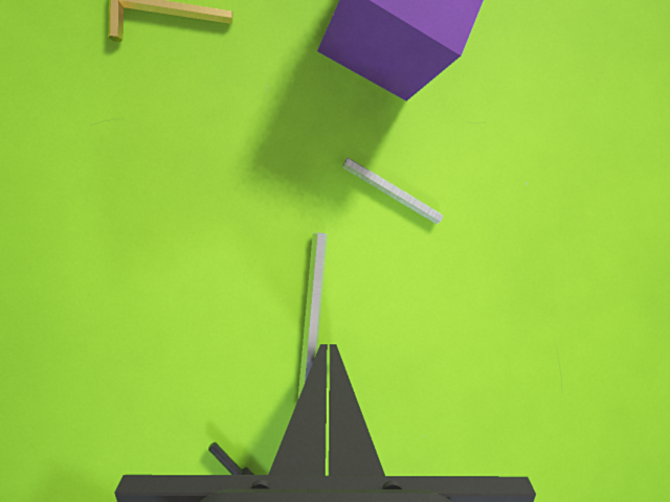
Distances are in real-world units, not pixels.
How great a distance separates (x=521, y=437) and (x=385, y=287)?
106 mm

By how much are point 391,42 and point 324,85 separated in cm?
3.7

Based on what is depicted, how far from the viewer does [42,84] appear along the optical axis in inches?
6.04

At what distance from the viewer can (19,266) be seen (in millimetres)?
152

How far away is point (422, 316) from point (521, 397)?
0.228 feet

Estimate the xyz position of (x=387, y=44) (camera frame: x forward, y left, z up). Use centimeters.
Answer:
(15.6, -2.0, 7.8)

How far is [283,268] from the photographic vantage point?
0.578 feet

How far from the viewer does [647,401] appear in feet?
0.74

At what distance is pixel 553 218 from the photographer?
21.1 cm

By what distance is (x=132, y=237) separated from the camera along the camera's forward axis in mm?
161

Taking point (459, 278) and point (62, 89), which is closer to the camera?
point (62, 89)

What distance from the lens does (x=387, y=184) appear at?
18.3cm

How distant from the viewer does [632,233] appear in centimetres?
22.4

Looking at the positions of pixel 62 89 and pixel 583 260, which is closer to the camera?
pixel 62 89

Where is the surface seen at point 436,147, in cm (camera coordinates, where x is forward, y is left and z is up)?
(19.4, -4.8, 4.9)

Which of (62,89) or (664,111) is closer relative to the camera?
(62,89)

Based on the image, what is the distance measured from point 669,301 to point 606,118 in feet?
0.35

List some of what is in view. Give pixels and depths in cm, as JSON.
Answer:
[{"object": "block", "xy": [399, 40], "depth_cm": 15.1}, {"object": "hex key", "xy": [162, 8], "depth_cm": 16.0}]
